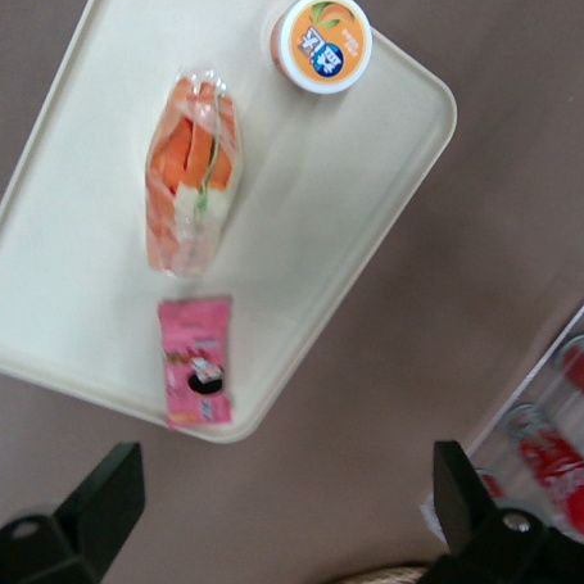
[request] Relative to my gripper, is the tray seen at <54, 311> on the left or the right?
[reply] left
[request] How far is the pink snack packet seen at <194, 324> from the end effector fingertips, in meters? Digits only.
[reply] 0.265
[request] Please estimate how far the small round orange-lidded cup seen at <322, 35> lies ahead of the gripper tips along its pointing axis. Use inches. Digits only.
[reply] 5.8
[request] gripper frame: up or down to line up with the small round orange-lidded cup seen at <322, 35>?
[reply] up
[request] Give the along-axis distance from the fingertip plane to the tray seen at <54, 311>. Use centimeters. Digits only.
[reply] 24.6
